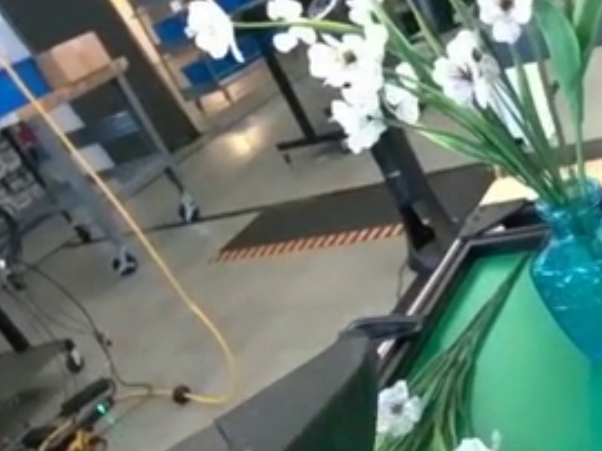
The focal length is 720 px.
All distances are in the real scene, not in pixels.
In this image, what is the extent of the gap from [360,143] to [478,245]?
323 mm

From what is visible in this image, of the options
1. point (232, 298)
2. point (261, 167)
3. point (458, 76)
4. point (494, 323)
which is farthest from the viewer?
point (261, 167)

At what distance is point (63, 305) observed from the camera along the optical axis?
12.868 feet

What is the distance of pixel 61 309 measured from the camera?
387.3 cm

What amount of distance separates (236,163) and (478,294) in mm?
4457

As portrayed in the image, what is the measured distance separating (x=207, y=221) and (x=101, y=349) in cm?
115.4

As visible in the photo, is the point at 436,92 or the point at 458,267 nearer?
the point at 436,92

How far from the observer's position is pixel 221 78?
6044 millimetres

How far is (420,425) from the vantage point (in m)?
0.487

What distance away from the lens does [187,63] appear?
19.478ft

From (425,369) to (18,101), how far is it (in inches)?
145.42

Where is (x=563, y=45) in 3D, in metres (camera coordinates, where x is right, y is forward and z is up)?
(0.141, 0.372, 0.099)

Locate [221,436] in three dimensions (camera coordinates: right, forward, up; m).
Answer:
(-0.008, 0.075, -0.021)

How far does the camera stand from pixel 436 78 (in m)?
0.375

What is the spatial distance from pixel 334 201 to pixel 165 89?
2.487m

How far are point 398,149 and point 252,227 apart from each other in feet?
4.820

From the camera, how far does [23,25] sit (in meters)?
5.047

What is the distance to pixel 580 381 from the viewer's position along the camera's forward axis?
0.474m

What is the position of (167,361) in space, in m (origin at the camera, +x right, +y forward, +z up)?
(-0.490, 2.939, -0.522)

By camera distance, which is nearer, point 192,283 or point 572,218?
point 572,218

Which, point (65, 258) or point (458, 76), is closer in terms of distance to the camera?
point (458, 76)

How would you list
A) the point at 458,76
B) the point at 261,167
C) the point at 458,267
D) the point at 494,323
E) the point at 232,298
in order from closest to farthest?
the point at 458,76
the point at 494,323
the point at 458,267
the point at 232,298
the point at 261,167

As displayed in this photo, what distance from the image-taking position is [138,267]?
4.100m
